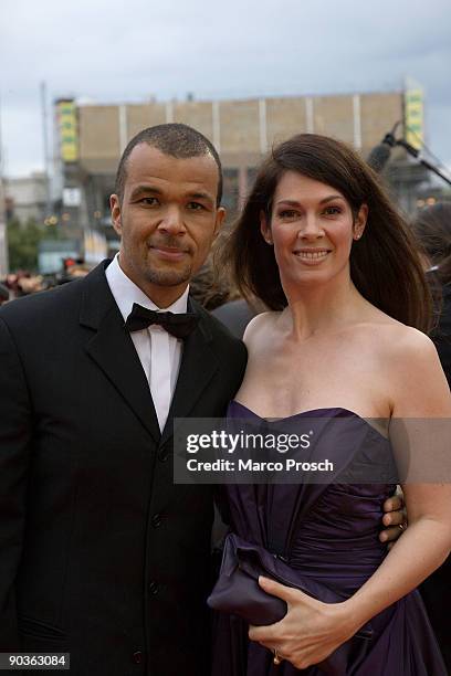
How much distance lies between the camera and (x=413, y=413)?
93.4 inches

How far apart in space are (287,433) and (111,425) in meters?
0.55

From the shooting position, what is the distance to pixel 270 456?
8.23ft

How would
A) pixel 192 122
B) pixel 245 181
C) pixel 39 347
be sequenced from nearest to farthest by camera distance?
pixel 39 347 → pixel 245 181 → pixel 192 122

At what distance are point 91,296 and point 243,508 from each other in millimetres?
790

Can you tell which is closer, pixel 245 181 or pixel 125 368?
pixel 125 368

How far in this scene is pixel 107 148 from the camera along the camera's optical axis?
56.8m

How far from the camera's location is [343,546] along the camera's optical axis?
2.40 meters

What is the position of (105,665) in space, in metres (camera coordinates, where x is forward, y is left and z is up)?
(2.30, 0.34, -0.92)

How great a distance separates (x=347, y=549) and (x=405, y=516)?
0.70ft

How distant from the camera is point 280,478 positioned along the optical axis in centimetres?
246

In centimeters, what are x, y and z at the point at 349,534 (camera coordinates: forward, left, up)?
(240, -36, -57)

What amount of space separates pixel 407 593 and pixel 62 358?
1210mm

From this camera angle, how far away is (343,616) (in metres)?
2.23

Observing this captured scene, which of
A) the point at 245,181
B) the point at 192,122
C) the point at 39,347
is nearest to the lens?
the point at 39,347

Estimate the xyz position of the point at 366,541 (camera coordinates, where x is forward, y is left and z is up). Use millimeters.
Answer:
(2414, -415, -600)

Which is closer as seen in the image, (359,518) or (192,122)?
(359,518)

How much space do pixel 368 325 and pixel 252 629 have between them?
3.25 ft

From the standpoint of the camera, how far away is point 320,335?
2725 millimetres

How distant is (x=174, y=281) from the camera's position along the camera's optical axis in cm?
243

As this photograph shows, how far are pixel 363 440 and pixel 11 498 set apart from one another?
999 millimetres

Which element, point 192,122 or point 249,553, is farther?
point 192,122

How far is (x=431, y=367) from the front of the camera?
237 centimetres
